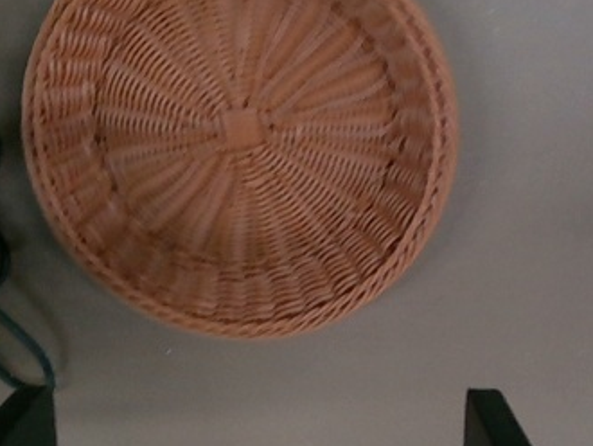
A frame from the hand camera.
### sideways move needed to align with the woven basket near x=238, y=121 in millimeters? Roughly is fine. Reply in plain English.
Seen from the wrist camera, the woven basket is offset from the fingertips by 44 mm to the left.

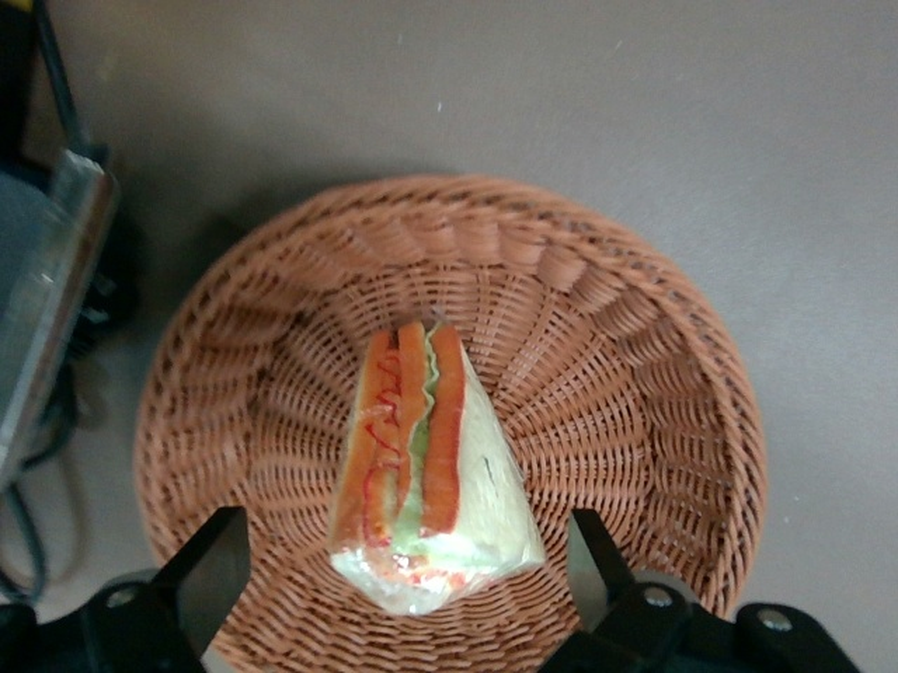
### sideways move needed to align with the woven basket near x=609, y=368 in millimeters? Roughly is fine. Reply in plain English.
Seen from the wrist camera, the woven basket is offset from the fingertips by 92 mm to the right.

